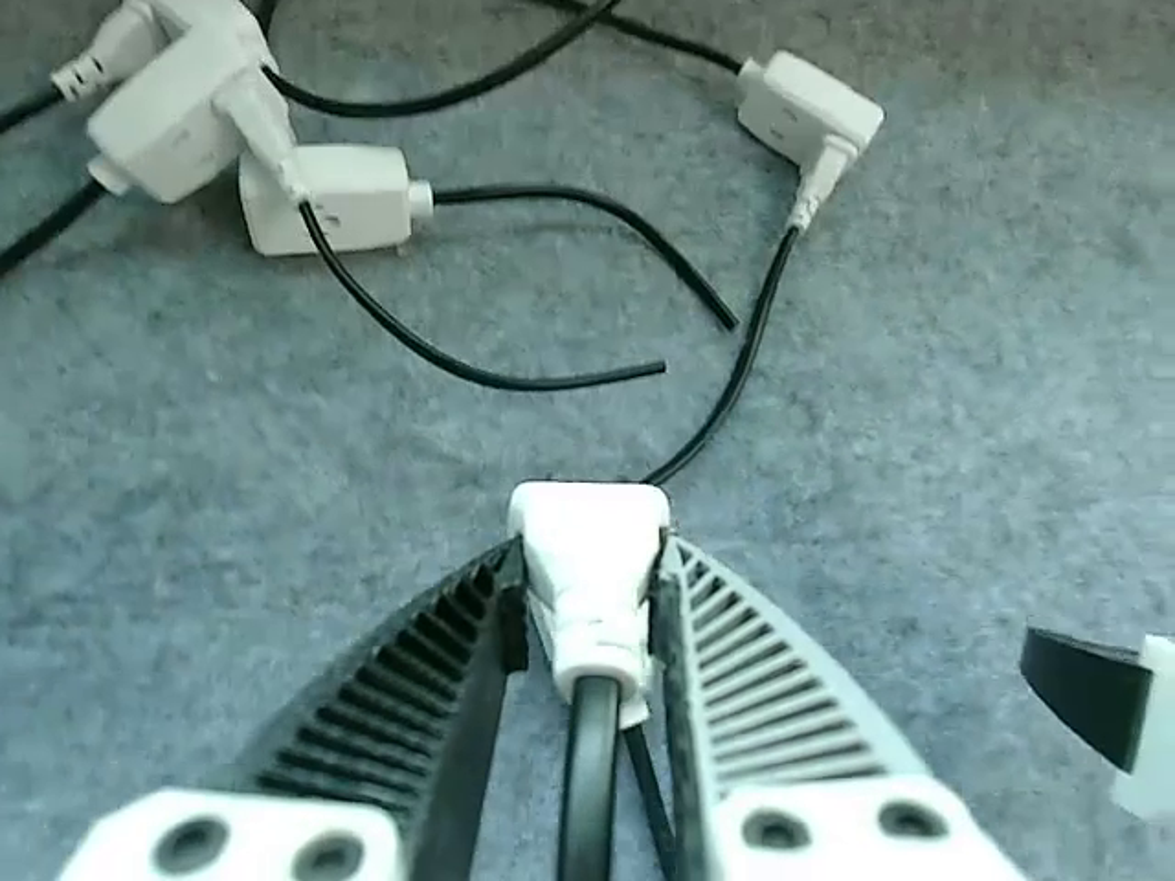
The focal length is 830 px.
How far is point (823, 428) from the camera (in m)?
0.283
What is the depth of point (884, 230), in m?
0.327
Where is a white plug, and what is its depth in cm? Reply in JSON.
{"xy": [797, 109], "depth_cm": 31.0}
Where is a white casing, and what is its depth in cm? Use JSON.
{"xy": [364, 197], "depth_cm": 25.0}
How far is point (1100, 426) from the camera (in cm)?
31.1
